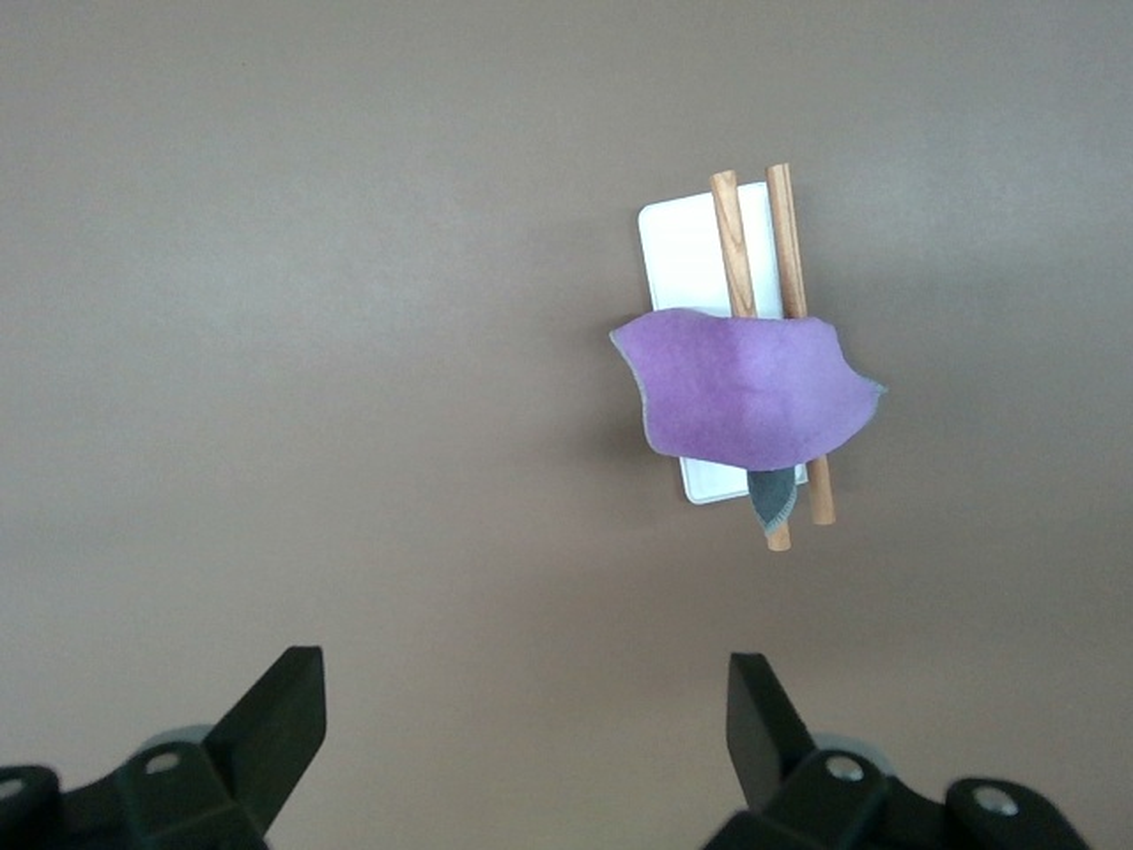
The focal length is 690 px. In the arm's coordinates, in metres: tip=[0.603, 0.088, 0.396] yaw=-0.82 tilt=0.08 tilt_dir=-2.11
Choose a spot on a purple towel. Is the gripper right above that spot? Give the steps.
Purple towel: at (744, 390)
Where the gripper would land: (548, 427)
Error right in the picture ≈ 0.122 m
Error up in the picture ≈ 0.042 m
Picture right, in the arm's axes = (cos(yaw), sin(yaw)) = (cos(-0.82), sin(-0.82)) = (0.682, -0.731)
Picture up, in the arm's axes = (-sin(yaw), cos(yaw)) = (0.731, 0.682)
Move = error right × picture right + error up × picture up = 0.122 × (0.682, -0.731) + 0.042 × (0.731, 0.682) = (0.114, -0.061) m
Goal = tip + move = (0.603, 0.088) + (0.114, -0.061) = (0.717, 0.027) m
Length of the move = √(0.114² + (-0.061)²) = 0.129 m
Lined up (within 0.02 m)? 0.129 ≥ 0.02, so no
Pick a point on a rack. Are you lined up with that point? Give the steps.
Rack: at (684, 247)
Where the gripper would land: (548, 427)
Error right in the picture ≈ 0.108 m
Error up in the picture ≈ 0.140 m
Picture right, in the arm's axes = (cos(yaw), sin(yaw)) = (cos(-0.82), sin(-0.82)) = (0.682, -0.731)
Picture up, in the arm's axes = (-sin(yaw), cos(yaw)) = (0.731, 0.682)
Move = error right × picture right + error up × picture up = 0.108 × (0.682, -0.731) + 0.140 × (0.731, 0.682) = (0.176, 0.017) m
Goal = tip + move = (0.603, 0.088) + (0.176, 0.017) = (0.779, 0.105) m
Length of the move = √(0.176² + 0.017²) = 0.177 m
Lined up (within 0.02 m)? 0.177 ≥ 0.02, so no
